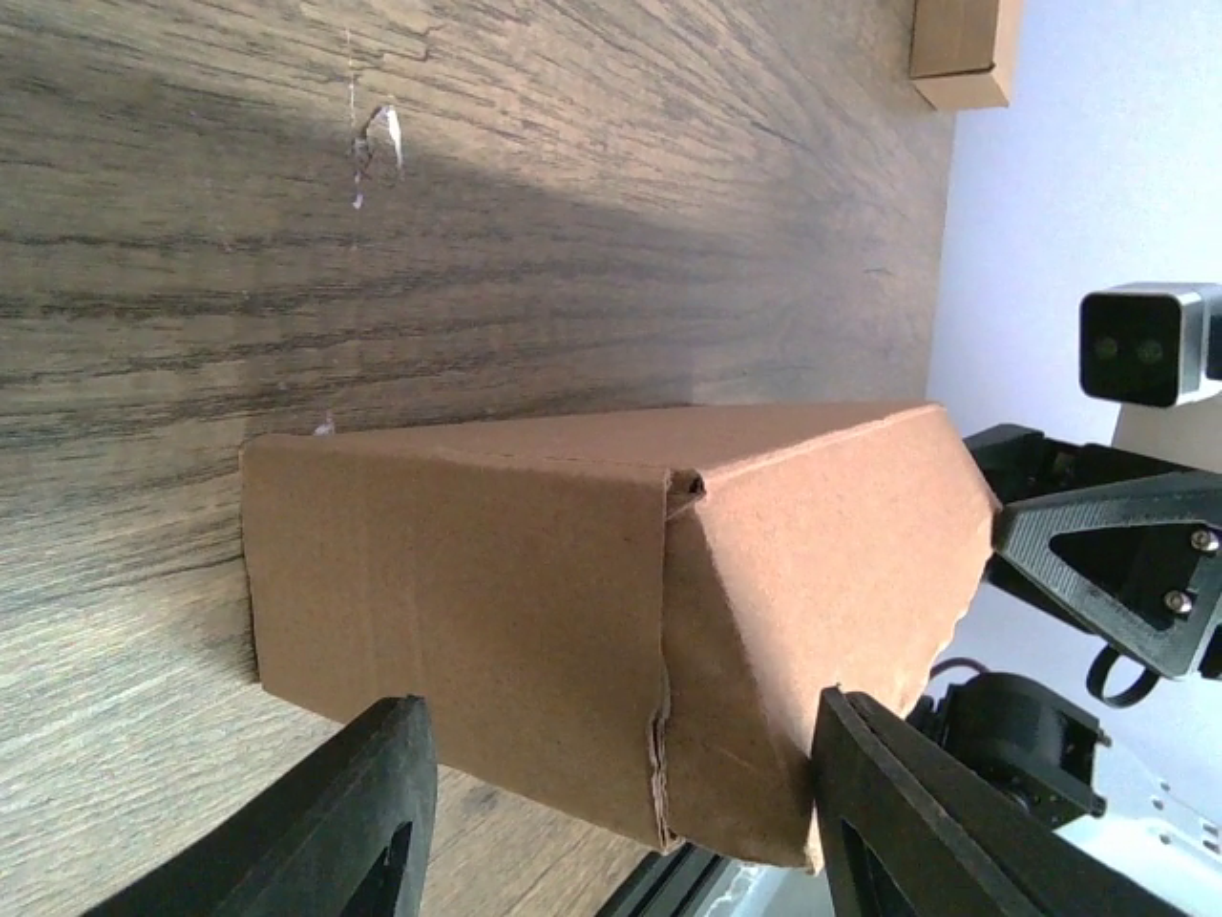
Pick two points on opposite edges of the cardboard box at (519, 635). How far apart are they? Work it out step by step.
Real span ≈ 14.1 cm
Endpoints: (256, 635), (951, 635)
Span in the image = 951 - 256 = 695 px
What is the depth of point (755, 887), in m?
0.427
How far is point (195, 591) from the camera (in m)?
0.135
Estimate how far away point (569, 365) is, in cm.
22.2
